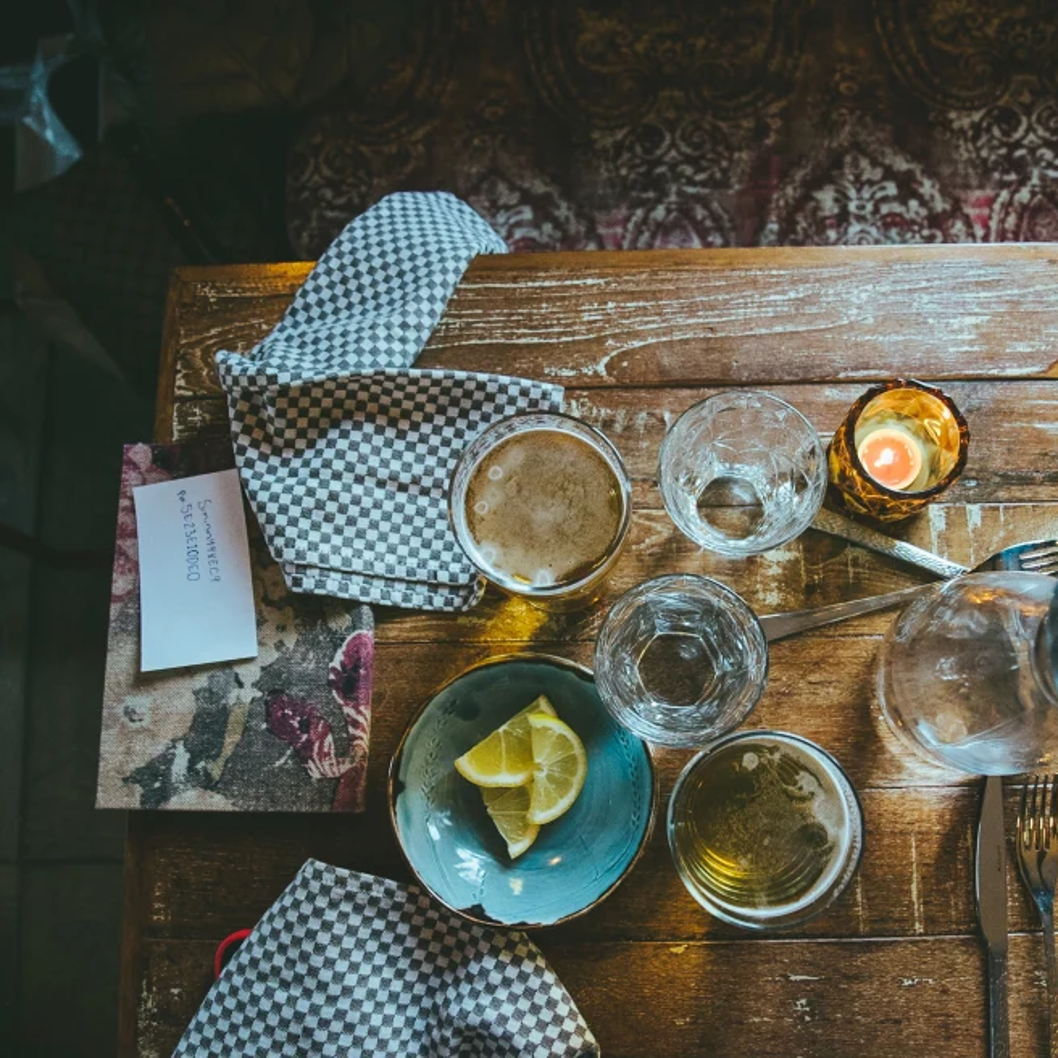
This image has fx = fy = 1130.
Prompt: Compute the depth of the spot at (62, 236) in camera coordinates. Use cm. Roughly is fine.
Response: Close to 97 centimetres.

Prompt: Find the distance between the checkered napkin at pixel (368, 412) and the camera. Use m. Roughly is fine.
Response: 0.70 metres from the camera.

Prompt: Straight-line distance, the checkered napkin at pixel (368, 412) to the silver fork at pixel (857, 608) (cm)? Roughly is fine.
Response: Best guess: 32 centimetres.

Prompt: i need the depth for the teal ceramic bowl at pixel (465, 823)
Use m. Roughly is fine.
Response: Maybe 0.66 metres.

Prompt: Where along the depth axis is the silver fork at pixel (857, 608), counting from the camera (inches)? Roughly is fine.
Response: That's 27 inches.

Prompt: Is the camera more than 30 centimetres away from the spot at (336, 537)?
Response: yes

